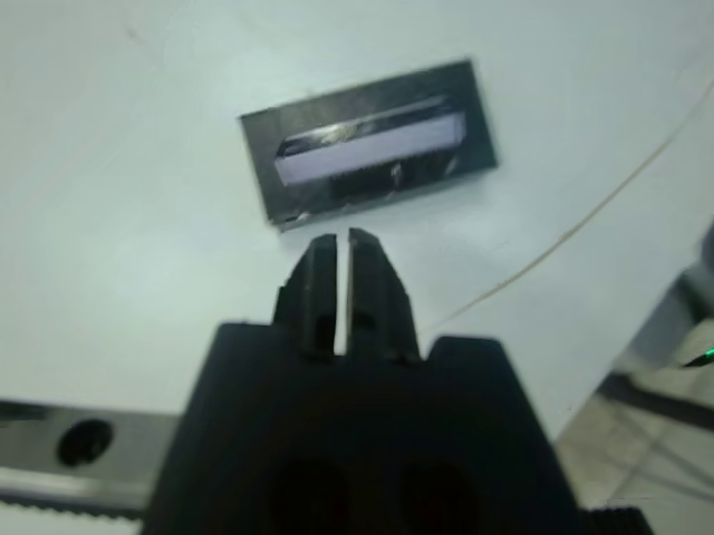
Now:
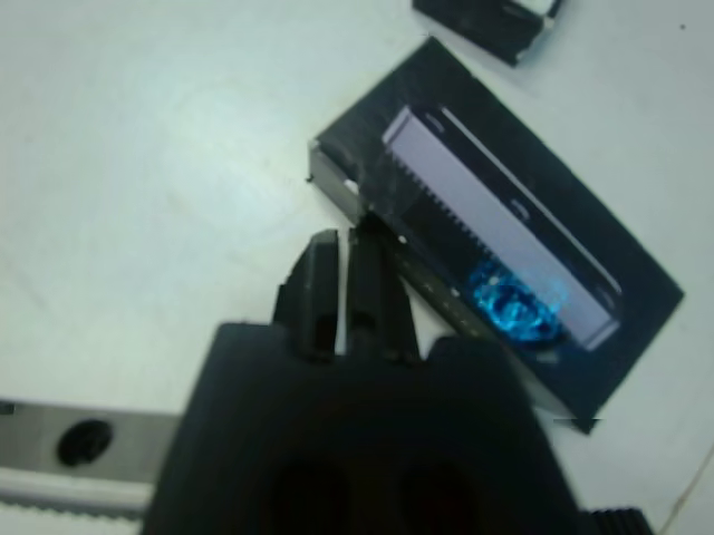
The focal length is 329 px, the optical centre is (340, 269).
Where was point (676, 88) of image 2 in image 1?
out of view
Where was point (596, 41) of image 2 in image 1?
out of view
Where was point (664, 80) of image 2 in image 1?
out of view
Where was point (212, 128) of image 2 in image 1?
out of view
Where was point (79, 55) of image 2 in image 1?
out of view
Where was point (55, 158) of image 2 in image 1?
out of view
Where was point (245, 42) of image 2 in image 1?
out of view
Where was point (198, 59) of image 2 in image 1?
out of view
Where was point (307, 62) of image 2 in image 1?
out of view
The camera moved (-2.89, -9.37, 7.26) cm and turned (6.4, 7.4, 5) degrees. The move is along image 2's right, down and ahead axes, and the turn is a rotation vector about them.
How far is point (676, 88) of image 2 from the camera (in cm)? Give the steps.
In image 1: out of view, so can't triangulate
Depth ≈ 13.4 cm
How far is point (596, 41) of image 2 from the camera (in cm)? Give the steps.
In image 1: out of view, so can't triangulate
Depth ≈ 13.3 cm
